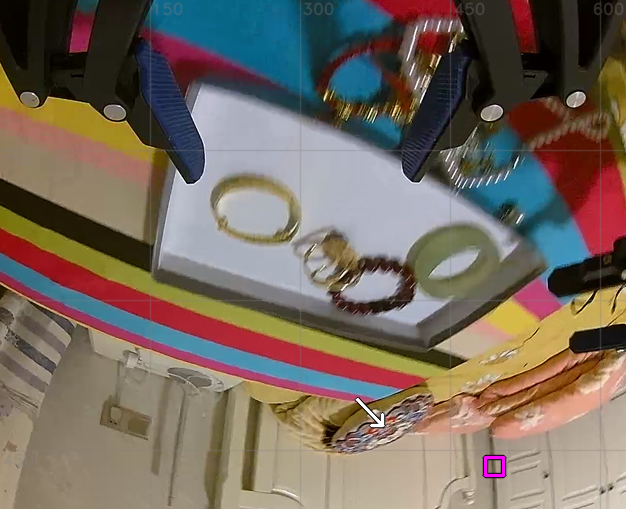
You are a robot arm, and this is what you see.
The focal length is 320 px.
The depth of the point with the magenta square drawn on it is 1708 mm.
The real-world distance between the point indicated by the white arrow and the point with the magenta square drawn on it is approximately 1776 mm.
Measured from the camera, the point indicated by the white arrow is 870 mm away.
